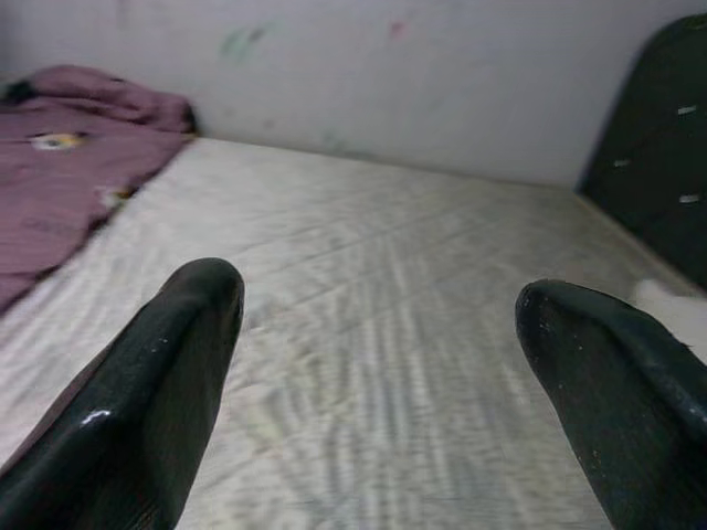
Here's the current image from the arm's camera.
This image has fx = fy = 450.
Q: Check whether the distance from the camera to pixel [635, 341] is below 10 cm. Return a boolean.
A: True
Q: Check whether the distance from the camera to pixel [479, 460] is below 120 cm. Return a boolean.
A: True
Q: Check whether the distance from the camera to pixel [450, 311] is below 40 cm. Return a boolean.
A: False
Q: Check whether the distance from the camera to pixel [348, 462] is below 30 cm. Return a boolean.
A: False
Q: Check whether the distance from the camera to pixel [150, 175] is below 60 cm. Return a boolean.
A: False
